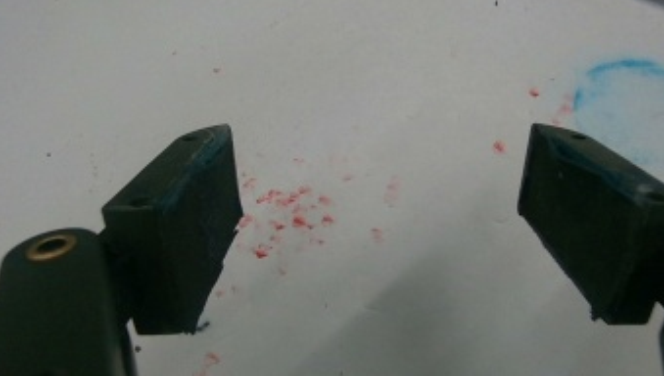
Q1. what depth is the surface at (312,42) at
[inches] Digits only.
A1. 8.0

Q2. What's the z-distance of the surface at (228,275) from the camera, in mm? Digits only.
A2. 149

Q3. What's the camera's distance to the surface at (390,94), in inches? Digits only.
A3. 6.9

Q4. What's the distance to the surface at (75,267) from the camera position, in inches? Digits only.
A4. 2.8

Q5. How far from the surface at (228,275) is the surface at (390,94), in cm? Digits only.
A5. 9.5

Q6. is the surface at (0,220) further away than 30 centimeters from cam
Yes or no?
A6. no

